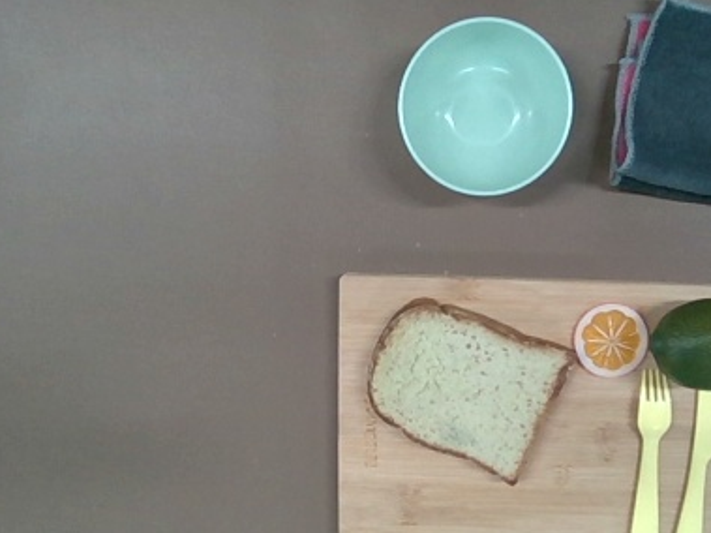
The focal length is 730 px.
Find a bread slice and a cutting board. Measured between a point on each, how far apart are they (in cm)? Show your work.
Bread slice: at (469, 385), depth ≈ 56.8 cm
Cutting board: at (415, 503), depth ≈ 59.1 cm
Offset in the image plane ≈ 10.8 cm
Depth offset = 59.1 − 56.8 = 2.3 cm
Straight-line distance = √(offset in the image plane² + depth offset²) = √(10.8² + 2.3²) = 11.0 cm
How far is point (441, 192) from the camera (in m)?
0.564
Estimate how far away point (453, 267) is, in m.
0.572
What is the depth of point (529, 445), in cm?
57.0
